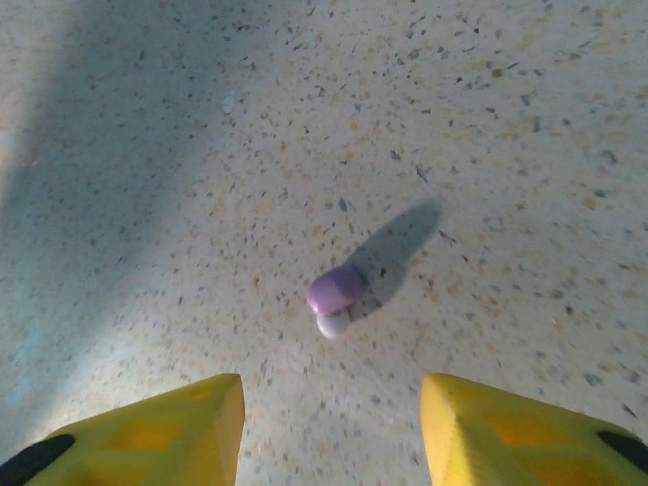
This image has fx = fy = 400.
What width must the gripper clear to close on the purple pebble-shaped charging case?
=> 0.014m or so.
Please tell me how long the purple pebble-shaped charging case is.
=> Around 0.021m, longest side.
